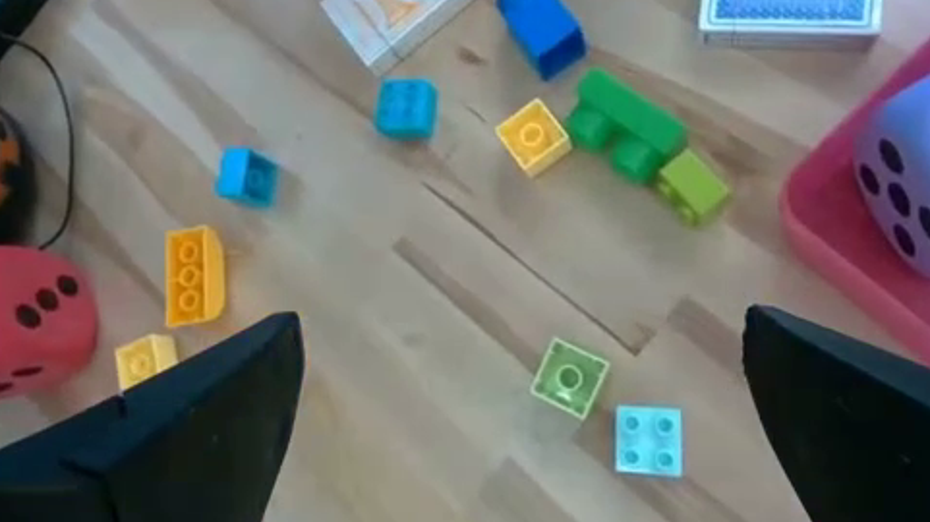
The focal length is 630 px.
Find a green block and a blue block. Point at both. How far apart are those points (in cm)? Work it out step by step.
Green block: at (573, 370), depth ≈ 33.2 cm
Blue block: at (544, 28), depth ≈ 36.5 cm
Difference across the image ≈ 19.1 cm
Depth difference = 36.5 − 33.2 = 3.3 cm
Straight-line distance = √(difference across the image² + depth difference²) = √(19.1² + 3.3²) = 19.4 cm
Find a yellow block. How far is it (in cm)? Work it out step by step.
Position in the image: (534, 138)
Edge pixels: (517, 114), (554, 164)
Size in pixels = √((554 − 517)² + (164 − 114)²) = 62 px
True size ≈ 3.7 cm
Depth = focal length × true size ÷ size in pixels = 630 × 3.7 ÷ 62 = 37.6 cm
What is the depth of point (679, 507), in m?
0.319
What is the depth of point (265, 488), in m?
0.090
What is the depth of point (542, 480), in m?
0.341
